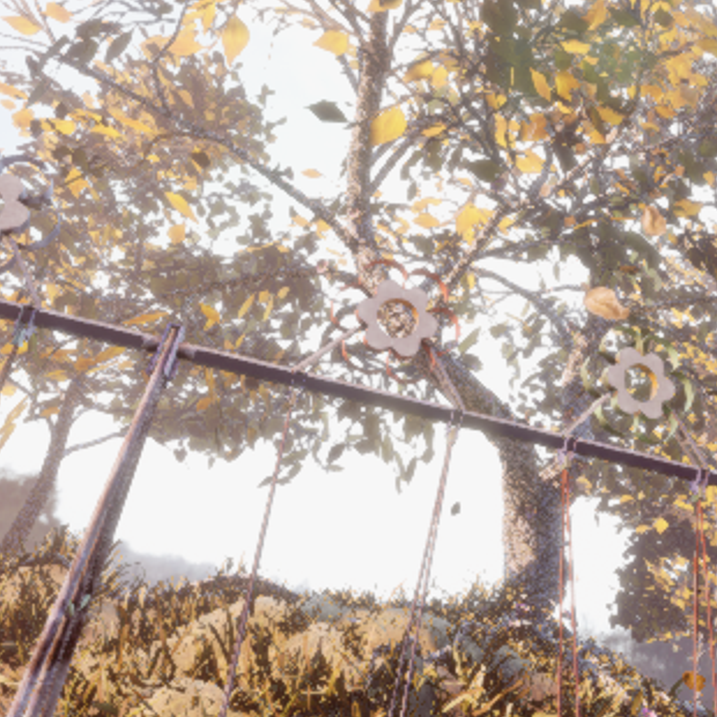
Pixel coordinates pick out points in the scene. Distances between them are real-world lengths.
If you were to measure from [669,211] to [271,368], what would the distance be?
55.9 ft

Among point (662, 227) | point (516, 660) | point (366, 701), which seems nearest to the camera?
point (662, 227)

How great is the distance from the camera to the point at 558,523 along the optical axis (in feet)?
74.5

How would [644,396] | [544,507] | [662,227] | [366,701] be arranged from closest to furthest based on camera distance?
[662,227] → [366,701] → [544,507] → [644,396]

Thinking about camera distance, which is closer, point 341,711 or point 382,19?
point 341,711

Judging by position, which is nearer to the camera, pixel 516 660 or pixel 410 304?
pixel 410 304

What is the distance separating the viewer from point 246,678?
1388 centimetres

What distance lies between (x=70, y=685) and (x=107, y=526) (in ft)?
30.9

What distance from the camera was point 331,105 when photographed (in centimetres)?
1545

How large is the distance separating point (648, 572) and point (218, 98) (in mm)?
38026

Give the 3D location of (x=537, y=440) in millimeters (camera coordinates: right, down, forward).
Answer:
(1664, 718, 6704)

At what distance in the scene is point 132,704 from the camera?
13.6 meters

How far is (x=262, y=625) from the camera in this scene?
1599 cm

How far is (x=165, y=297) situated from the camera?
67.6 ft

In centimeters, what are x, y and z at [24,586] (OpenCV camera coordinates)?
(-738, 500, 1986)

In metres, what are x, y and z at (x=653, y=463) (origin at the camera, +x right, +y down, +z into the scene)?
(2.81, 0.98, 6.81)

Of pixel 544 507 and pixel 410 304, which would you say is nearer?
pixel 410 304

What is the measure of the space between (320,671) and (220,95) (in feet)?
118

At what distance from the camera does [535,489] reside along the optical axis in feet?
73.3

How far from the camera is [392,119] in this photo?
621 inches

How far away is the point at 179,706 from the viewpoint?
1317 centimetres

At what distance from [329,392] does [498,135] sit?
16.7 m

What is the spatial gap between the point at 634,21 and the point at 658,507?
133ft
